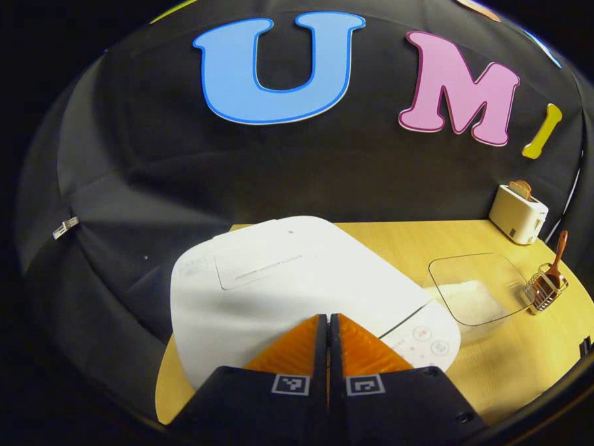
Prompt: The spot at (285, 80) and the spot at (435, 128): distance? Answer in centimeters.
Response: roughly 34.4 centimetres

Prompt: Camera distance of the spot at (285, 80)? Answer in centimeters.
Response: Close to 31.2 centimetres.

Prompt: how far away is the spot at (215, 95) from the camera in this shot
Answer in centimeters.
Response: Estimated at 33.0 centimetres.

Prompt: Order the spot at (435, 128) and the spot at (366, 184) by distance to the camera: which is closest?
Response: The spot at (435, 128), I think.

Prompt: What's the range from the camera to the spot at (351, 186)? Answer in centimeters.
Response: It's roughly 50.7 centimetres from the lens.

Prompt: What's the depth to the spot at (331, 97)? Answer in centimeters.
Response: 32.8 centimetres from the camera.

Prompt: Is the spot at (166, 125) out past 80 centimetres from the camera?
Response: Nope

